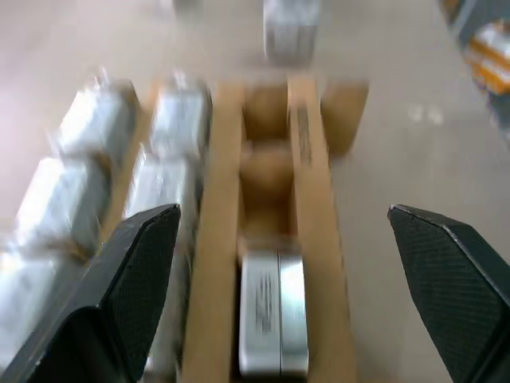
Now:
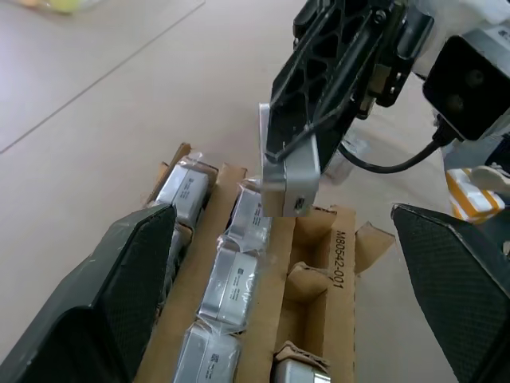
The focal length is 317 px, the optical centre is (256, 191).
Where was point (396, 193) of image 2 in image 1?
[378, 53]
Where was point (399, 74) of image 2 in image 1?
out of view
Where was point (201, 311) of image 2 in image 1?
hidden
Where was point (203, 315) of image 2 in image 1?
hidden
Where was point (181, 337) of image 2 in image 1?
hidden
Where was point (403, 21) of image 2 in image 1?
out of view
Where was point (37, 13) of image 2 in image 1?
out of view
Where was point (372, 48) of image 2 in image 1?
out of view
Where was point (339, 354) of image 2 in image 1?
[319, 237]
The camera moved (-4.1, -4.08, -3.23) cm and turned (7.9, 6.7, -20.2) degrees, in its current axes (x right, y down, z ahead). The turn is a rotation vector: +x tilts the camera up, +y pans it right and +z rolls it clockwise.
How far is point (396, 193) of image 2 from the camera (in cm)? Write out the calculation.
Same point in image 1: (378, 53)
Lens distortion: small
Corrected for the turn = (378, 53) rotated by (-7.9, -6.7, 20.2) degrees = (363, 146)
Shift in y = 146 - 193 = -47 px
Pixels from centre = 146 - 191 = -45 px
Depth = (focal length · move down - pixels from centre · move ahead) / shift = (317 · (-4.08) - (-45) · (-3.23)) / (-47) = (-1293.36 - 145.35) / (-47) = -1438.71 / (-47) = 30.6 cm
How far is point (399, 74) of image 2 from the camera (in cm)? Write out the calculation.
Same point in image 1: out of view, so can't triangulate
Depth by eye ≈ 13.9 cm
